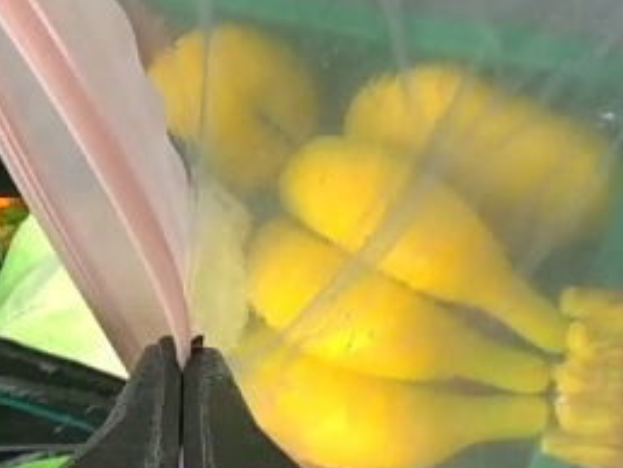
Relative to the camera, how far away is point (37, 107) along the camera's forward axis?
0.143 meters

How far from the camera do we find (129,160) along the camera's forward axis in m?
0.149

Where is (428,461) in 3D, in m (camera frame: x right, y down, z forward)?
(0.036, 0.071, 0.301)

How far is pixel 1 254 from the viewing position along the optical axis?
44.8cm

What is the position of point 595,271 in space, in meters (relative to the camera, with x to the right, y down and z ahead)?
(0.088, 0.012, 0.309)

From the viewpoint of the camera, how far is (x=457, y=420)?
302 mm

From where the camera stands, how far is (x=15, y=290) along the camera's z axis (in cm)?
35.8

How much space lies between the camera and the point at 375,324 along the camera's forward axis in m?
0.302

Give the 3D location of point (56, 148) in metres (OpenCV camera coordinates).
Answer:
(-0.041, -0.014, 0.147)

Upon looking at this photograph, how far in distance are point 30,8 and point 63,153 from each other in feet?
0.085

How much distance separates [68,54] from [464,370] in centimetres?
19.6

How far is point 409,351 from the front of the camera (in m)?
0.300

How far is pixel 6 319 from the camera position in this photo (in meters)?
0.348

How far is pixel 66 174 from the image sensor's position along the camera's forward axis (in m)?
0.150

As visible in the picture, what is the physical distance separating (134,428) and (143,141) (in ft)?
0.201

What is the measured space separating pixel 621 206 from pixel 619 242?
1.4 centimetres
